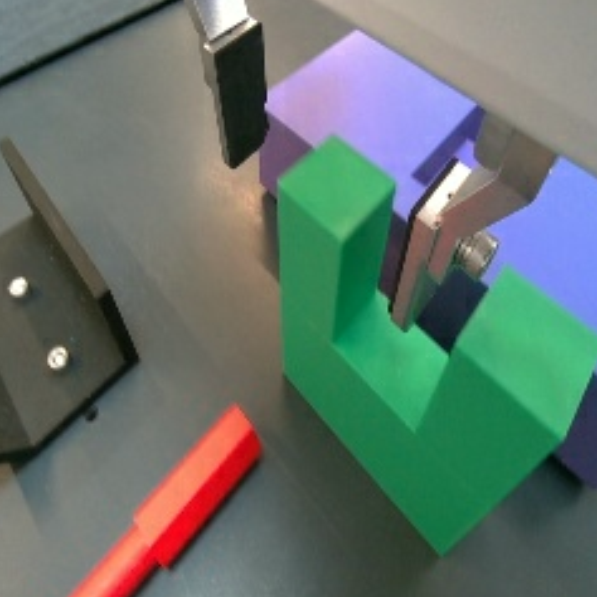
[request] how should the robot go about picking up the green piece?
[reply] grip one of its upright arms squarely between the fingers and lift straight up so it doesn't knock the purple part behind it.
[request] Between the spot at pixel (452,102) and the spot at pixel (59,489), how far is it, in centimetres? A rough figure will do.
[reply] ~27cm
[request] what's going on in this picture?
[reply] a robot gripper with its fingers apart is around one arm of a green u-shaped block, with purple blocky parts, a red stick-like piece and a black bracket also on the dark table.
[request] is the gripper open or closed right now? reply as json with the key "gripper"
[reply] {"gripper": "open"}
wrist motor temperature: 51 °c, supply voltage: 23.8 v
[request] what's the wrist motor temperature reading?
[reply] the wrist motor is at 51 °c.
